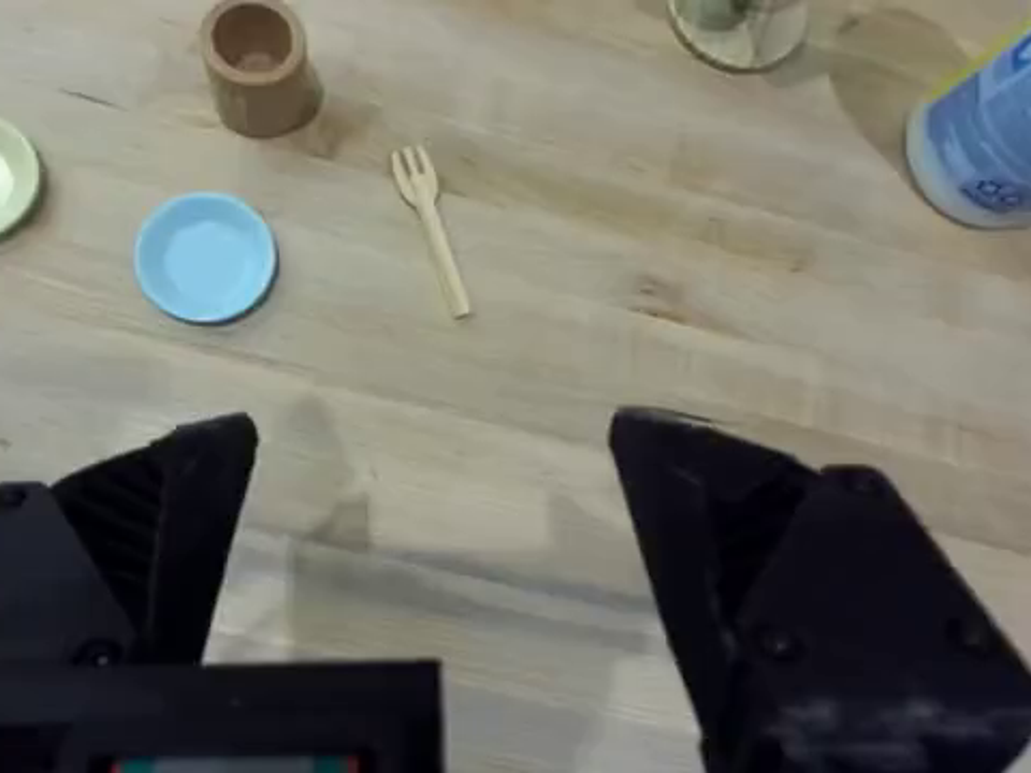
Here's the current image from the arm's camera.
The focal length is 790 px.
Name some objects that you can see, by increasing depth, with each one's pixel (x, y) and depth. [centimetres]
1. wooden cup: [260, 76], 42.8 cm
2. blue plate: [202, 258], 45.6 cm
3. wooden fork: [415, 177], 48.4 cm

